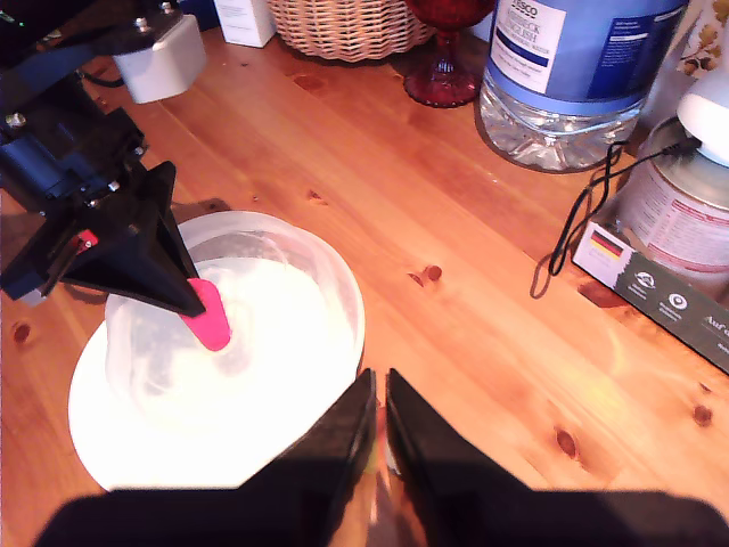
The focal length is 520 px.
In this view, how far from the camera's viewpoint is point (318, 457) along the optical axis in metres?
0.087

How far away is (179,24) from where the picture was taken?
228 mm

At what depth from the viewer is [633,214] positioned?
0.385m

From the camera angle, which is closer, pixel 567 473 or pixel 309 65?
pixel 567 473

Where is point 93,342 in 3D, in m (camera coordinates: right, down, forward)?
(-0.210, 0.053, 0.394)

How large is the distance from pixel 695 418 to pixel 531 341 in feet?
0.394

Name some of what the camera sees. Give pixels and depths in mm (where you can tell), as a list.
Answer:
- cloudy plastic dome [279, 313]: 400 mm
- red glass [447, 51]
- white plate [127, 438]: 347 mm

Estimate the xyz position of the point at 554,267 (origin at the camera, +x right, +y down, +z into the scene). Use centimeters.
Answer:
(15.8, -0.5, 44.8)

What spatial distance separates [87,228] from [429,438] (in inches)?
8.61

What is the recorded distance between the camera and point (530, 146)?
1.653 feet

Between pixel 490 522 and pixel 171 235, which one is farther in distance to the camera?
pixel 171 235

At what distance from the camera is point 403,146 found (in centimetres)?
55.0

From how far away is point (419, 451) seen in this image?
3.50 inches

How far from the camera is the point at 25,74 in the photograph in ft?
0.714

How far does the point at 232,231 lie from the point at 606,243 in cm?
29.6

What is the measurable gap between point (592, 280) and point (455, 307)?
0.396ft

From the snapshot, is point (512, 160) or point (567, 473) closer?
point (567, 473)

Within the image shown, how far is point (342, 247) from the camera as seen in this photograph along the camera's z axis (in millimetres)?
466
